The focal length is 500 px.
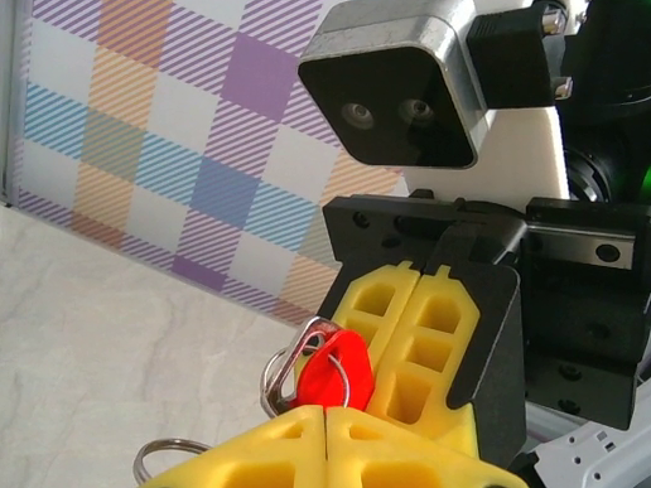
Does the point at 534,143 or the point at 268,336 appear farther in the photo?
the point at 268,336

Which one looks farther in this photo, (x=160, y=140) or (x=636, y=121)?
(x=160, y=140)

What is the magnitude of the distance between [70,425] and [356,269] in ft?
1.470

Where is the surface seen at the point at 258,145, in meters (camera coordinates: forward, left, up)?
(0.681, 0.093, 0.135)

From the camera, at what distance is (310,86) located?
13.4cm

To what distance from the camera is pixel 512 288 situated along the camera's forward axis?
0.122 meters

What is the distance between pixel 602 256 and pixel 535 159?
0.033 meters

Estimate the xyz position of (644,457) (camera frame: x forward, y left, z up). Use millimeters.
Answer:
(404, -263, -176)

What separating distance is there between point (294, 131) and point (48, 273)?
14.42 inches

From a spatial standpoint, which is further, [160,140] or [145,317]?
[160,140]

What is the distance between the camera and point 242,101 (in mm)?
656

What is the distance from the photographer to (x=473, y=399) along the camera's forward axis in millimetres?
109

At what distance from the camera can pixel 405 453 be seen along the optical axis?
7.2 cm

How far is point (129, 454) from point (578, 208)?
476 millimetres

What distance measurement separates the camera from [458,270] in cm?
13.3

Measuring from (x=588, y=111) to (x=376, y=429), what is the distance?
0.519 ft

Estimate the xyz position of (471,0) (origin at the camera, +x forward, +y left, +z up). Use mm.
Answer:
(114, -34, 56)

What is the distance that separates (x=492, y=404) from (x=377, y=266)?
0.051 meters

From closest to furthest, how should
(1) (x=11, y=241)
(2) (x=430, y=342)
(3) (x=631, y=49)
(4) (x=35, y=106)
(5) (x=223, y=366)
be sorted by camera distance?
(2) (x=430, y=342), (3) (x=631, y=49), (5) (x=223, y=366), (1) (x=11, y=241), (4) (x=35, y=106)

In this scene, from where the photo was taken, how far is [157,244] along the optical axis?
77.9 cm

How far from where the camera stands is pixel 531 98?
0.396ft

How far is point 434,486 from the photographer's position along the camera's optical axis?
0.069 meters

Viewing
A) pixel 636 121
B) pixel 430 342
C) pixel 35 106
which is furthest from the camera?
pixel 35 106
